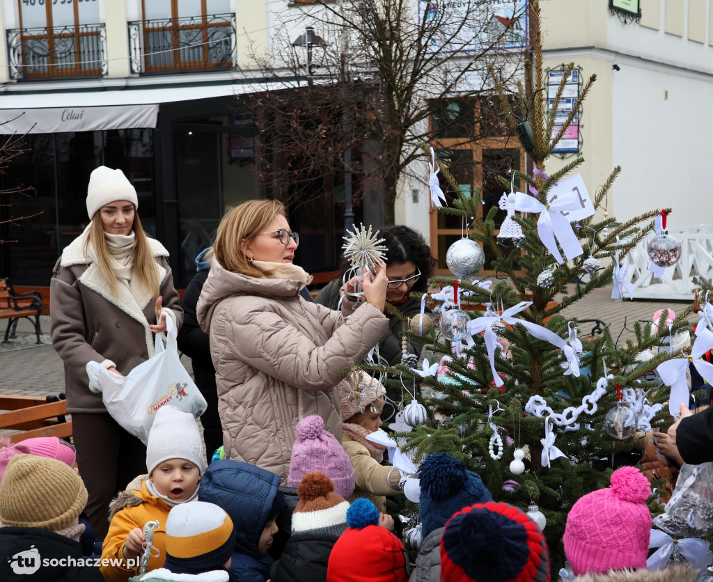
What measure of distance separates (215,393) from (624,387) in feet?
8.23

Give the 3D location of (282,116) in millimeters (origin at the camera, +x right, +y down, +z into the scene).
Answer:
(-1038, -2441, 11172)

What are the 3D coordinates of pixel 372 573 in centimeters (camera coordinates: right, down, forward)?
(5, 82, 231)

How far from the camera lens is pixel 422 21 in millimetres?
9922

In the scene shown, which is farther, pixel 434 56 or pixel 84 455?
pixel 434 56

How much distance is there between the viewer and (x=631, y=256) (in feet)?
48.8

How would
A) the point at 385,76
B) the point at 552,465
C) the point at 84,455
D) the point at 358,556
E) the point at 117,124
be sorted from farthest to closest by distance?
the point at 117,124 → the point at 385,76 → the point at 84,455 → the point at 552,465 → the point at 358,556

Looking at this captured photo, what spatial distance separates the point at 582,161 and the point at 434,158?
52cm

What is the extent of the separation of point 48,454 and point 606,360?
2.37m

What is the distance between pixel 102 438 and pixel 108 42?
15337 mm

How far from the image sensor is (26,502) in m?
2.49

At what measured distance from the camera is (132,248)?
13.1ft

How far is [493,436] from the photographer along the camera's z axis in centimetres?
265

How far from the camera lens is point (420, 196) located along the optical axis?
1845 centimetres

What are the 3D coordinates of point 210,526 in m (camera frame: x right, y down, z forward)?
(-0.44, 0.71, 2.40)

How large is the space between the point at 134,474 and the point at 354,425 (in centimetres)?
120

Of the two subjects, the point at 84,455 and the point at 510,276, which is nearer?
the point at 510,276

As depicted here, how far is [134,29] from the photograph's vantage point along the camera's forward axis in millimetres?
17156

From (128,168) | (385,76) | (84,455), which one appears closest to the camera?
(84,455)

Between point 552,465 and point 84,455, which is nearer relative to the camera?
point 552,465

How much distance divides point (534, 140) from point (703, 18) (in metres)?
21.7

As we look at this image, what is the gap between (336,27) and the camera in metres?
11.9

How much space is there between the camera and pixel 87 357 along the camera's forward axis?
3.67 meters
